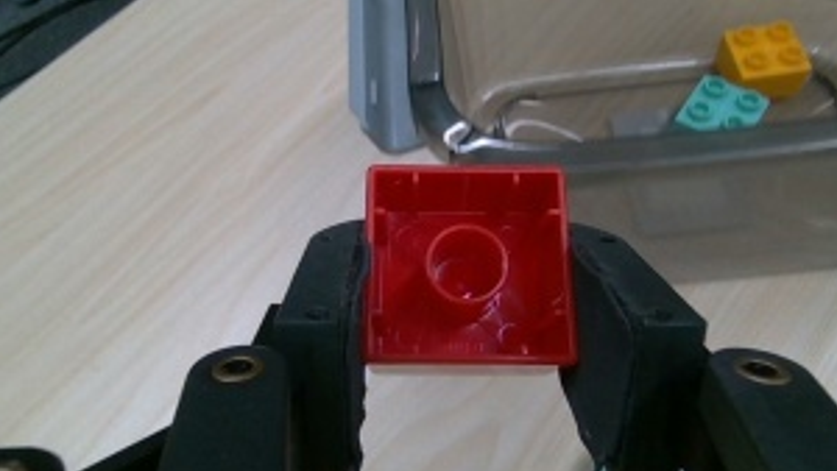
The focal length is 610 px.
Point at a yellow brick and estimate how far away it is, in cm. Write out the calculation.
Pixel: (760, 59)
Edges: (758, 27), (769, 96)
Apparent span = √((769 - 758)² + (96 - 27)²) = 70 px
Actual span ≈ 3.6 cm
Depth = focal length · actual span / apparent span = 610 · 3.6 / 70 = 31.4 cm
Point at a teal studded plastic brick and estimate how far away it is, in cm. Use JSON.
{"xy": [724, 107], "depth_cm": 28.2}
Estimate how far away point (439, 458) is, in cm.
24.9
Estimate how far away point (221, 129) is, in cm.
34.6
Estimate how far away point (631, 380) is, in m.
0.075
